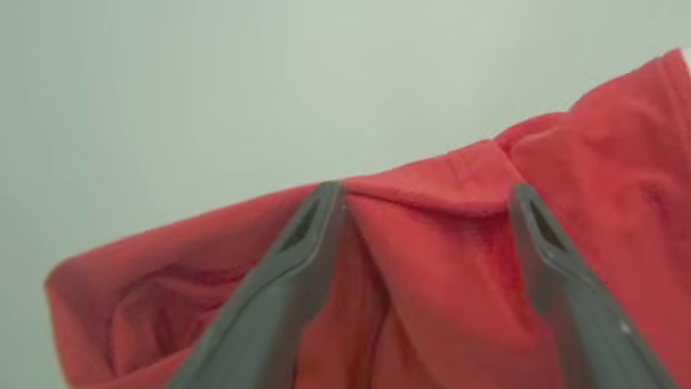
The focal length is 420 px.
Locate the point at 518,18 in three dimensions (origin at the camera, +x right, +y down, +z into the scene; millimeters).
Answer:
(262, -270, 593)

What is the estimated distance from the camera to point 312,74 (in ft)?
1.883

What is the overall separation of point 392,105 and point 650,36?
0.487 meters

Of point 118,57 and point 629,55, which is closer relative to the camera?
point 118,57

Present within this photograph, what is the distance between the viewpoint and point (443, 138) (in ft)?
2.126

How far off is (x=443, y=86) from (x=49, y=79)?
1.615 ft

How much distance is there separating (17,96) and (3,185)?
111 millimetres

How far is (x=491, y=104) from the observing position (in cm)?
64.2

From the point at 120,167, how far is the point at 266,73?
218mm

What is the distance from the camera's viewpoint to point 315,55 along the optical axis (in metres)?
0.566

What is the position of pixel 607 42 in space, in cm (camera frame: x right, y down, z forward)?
(44.3, -26.0, 63.4)

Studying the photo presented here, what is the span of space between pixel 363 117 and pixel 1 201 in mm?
458

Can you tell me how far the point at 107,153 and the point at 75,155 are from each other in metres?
0.035

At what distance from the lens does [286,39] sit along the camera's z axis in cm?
55.1

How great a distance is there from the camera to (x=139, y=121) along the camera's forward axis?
0.559 metres

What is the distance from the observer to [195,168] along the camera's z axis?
1.954 ft

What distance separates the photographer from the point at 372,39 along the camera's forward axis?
0.570 meters

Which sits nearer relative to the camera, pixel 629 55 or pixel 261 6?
pixel 261 6

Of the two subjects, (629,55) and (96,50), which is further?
(629,55)

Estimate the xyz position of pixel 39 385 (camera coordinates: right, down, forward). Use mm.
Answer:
(-437, 274, 671)

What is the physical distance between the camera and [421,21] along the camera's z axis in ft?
1.875
